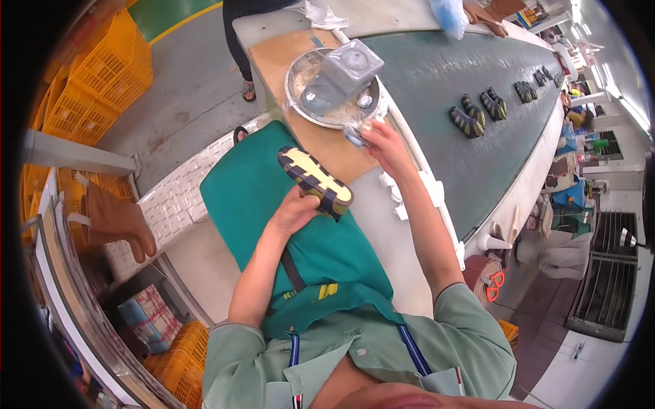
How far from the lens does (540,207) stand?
4.293ft

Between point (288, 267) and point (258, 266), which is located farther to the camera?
point (288, 267)

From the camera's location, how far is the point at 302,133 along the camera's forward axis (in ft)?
1.527

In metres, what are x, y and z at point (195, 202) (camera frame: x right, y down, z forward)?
(-0.639, 0.004, 0.751)

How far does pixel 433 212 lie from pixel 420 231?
0.044 metres

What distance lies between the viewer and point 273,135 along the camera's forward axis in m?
0.518

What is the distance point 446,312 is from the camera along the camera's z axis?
0.255 meters

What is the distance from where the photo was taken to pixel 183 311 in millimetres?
905

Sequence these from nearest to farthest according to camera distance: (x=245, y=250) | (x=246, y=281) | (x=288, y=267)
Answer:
(x=246, y=281)
(x=288, y=267)
(x=245, y=250)

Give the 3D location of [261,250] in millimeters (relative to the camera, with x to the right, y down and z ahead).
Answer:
(-151, 92, 368)

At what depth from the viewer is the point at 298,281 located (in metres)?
0.392

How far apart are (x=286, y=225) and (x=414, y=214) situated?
249 mm

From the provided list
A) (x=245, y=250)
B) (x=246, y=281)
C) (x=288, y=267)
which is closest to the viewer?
(x=246, y=281)

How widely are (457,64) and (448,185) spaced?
0.585 m

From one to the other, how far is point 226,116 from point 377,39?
0.988 m

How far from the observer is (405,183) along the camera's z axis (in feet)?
1.307

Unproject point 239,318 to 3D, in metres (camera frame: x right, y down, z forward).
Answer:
(-0.191, 0.219, 0.313)

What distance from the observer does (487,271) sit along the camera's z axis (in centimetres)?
55.4

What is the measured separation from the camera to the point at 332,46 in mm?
472

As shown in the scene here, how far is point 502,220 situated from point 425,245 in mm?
646

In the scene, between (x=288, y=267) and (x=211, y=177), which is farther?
(x=211, y=177)

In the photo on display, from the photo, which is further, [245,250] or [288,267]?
[245,250]

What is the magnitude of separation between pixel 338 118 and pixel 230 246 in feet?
1.505
